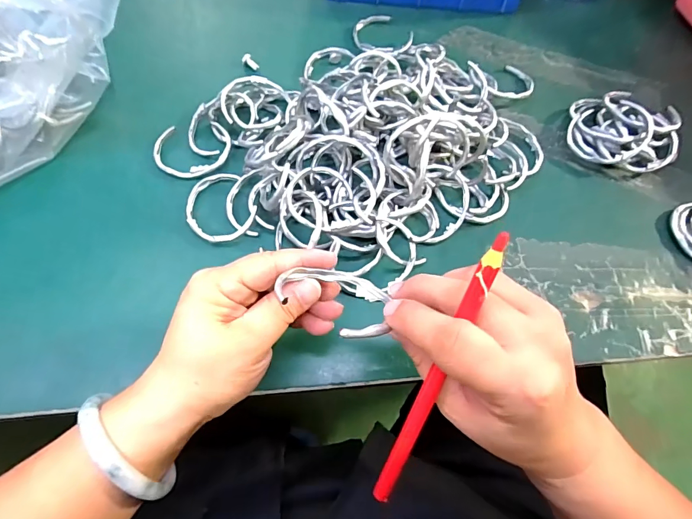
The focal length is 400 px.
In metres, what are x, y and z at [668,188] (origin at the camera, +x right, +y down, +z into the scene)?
(0.288, -0.064, 0.358)

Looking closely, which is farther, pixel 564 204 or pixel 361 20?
pixel 361 20

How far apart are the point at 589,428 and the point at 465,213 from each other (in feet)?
0.59

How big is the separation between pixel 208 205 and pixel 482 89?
10.76 inches

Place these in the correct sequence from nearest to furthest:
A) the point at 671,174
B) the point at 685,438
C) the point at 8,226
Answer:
the point at 8,226
the point at 671,174
the point at 685,438

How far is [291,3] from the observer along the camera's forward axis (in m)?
0.46

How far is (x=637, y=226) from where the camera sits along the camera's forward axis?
346 millimetres

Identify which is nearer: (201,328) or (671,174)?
(201,328)

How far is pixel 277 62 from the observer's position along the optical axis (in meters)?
0.41

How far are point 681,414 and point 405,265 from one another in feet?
3.46

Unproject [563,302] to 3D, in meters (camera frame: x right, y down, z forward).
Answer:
(0.170, 0.034, 0.313)

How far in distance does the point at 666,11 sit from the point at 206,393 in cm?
62.1

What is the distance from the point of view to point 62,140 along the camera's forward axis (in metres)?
0.36

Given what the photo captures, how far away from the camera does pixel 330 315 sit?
0.829 ft

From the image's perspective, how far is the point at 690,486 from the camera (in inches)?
34.73

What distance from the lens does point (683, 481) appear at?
0.89 m

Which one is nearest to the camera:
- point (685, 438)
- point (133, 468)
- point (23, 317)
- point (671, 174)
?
point (133, 468)

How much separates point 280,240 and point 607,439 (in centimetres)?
24.9

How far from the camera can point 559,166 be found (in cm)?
36.8

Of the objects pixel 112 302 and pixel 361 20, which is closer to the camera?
pixel 112 302

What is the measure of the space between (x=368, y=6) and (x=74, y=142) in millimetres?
336

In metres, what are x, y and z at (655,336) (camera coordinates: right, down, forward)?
(0.235, 0.058, 0.305)

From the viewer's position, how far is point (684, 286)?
322 millimetres
